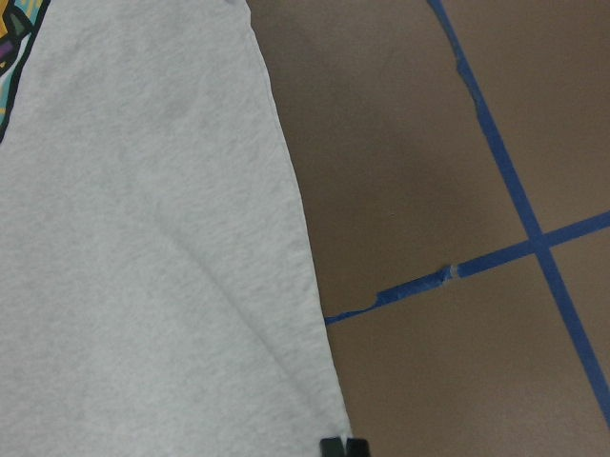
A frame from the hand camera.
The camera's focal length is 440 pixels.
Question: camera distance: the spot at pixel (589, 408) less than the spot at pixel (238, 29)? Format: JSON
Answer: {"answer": true}

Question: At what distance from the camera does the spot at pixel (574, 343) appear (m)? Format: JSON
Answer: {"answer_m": 0.30}

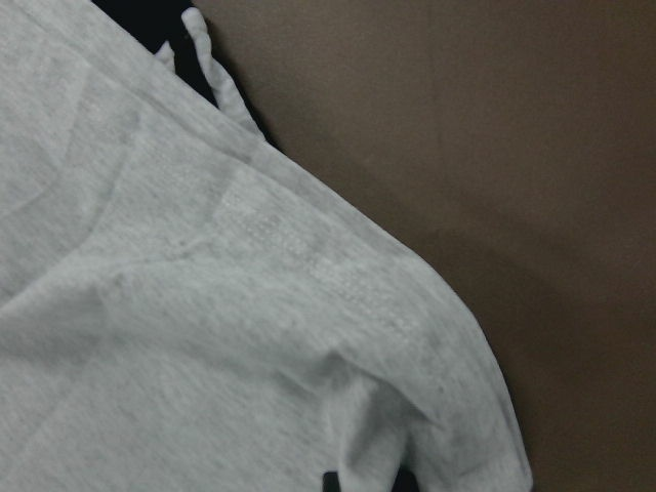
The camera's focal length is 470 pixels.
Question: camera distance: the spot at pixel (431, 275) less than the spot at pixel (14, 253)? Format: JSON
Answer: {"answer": true}

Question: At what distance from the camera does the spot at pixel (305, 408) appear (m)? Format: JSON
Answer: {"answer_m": 0.16}

